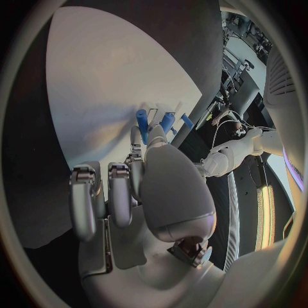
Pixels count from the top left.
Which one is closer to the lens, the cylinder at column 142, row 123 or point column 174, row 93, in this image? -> the cylinder at column 142, row 123
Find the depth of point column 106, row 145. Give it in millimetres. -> The camera is 117 millimetres from point column 106, row 145.
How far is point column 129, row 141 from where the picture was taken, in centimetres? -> Depth: 15.6 centimetres.
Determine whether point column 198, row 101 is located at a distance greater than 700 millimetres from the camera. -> No
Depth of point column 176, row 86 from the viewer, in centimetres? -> I'd say 13.7 centimetres.
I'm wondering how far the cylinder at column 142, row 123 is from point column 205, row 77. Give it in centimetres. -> About 24.3 centimetres, straight-line.
